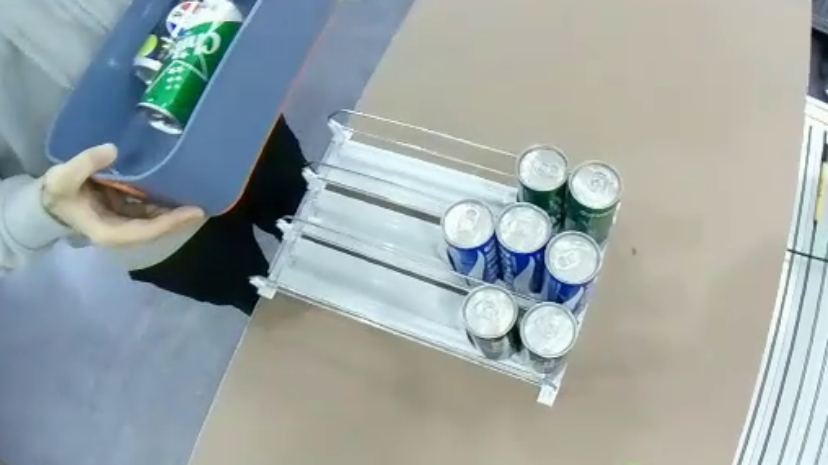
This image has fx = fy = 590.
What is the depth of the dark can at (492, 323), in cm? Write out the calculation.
Real span ~ 4.8 cm
Opposite edges: (463, 323), (515, 323)
Span in pixels = 515 - 463 = 52 px
Depth = focal length * real span / span in pixels = 590 * 4.8 / 52 = 54.5 cm
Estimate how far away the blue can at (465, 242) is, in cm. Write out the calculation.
Real span ~ 4.6 cm
Opposite edges: (447, 244), (496, 239)
Span in pixels = sqrt((496 - 447)**2 + (244 - 239)**2) = 49 px
Depth = focal length * real span / span in pixels = 590 * 4.6 / 49 = 55.4 cm
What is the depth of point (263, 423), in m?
0.666
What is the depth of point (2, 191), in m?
0.410
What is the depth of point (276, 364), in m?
0.683
